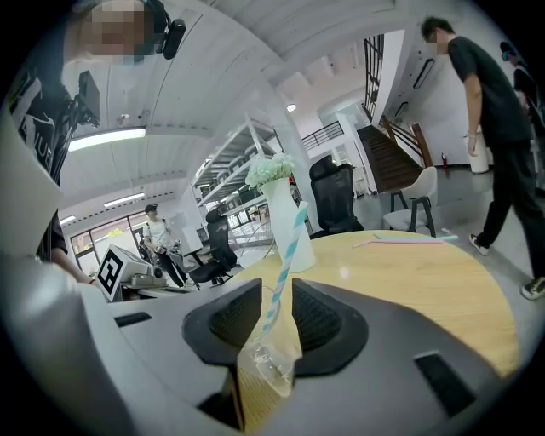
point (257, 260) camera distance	117 cm
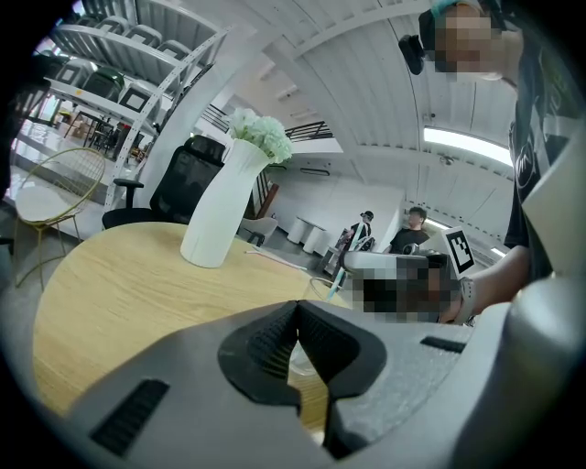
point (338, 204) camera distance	370 cm
